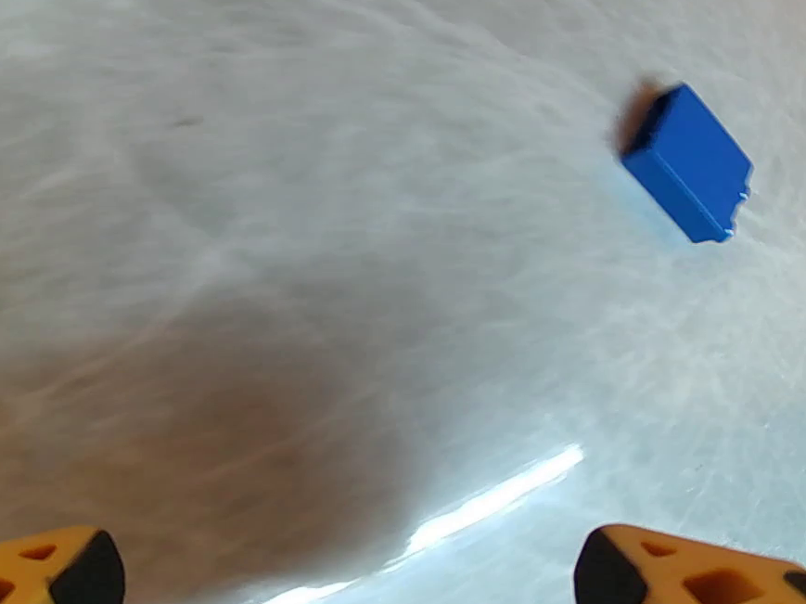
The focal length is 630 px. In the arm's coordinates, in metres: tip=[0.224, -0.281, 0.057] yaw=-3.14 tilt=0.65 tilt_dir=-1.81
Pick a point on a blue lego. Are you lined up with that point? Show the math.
Blue lego: pixel (687, 164)
Going straight down, the gripper lands at: (262, 476)
Gap right in the image ≈ 0.117 m
Gap up in the image ≈ 0.080 m
Image right, in the arm's axes = (cos(yaw), sin(yaw)) = (cos(-3.14), sin(-3.14)) = (-1.000, -0.002)
Image up, in the arm's axes = (-sin(yaw), cos(yaw)) = (0.002, -1.000)
Move = gap right · image right + gap up · image up = 0.117 · (-1.000, -0.002) + 0.080 · (0.002, -1.000) = (-0.117, -0.080) m
Target = tip + move = (0.224, -0.281) + (-0.117, -0.080) = (0.107, -0.361) m
Distance to move = √((-0.117)² + (-0.080)²) = 0.142 m
Lined up (within 0.02 m)? 0.142 ≥ 0.02, so no
